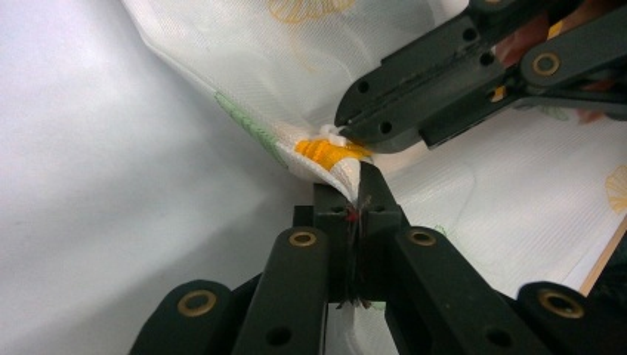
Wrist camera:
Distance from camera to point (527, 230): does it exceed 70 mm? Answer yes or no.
Yes
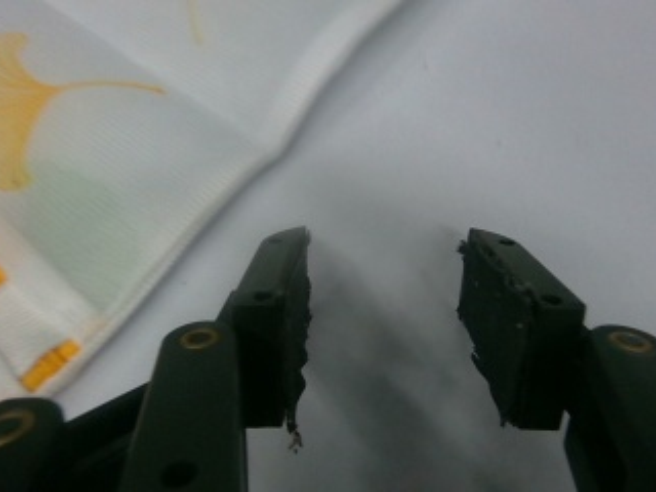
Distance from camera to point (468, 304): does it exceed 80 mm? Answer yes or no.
Yes
